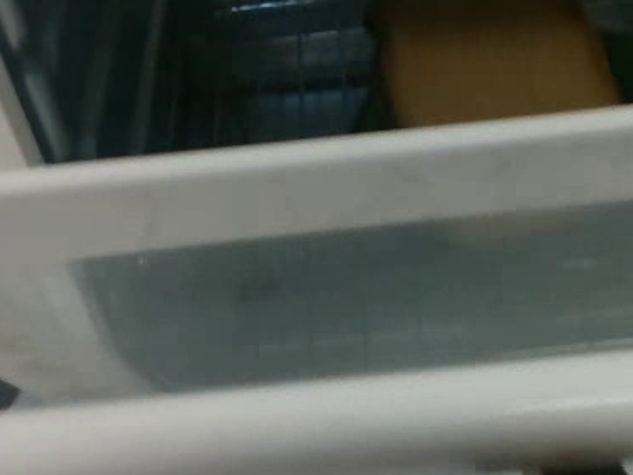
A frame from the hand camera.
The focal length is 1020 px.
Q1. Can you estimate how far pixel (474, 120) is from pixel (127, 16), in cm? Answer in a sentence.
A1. Taking depth into account, pixel (127, 16) and pixel (474, 120) are 17.6cm apart.

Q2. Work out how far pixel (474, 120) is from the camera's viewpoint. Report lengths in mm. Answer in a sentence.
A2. The distance from the camera to pixel (474, 120) is 441mm.

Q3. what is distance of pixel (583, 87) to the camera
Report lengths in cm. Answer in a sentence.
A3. Along the camera's viewing axis, pixel (583, 87) is 45.3cm out.

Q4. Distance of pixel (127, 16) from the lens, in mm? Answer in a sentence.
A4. Measured from the camera, pixel (127, 16) is 501mm away.

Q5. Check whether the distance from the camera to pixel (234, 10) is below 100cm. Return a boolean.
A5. true

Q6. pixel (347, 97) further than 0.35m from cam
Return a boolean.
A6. true

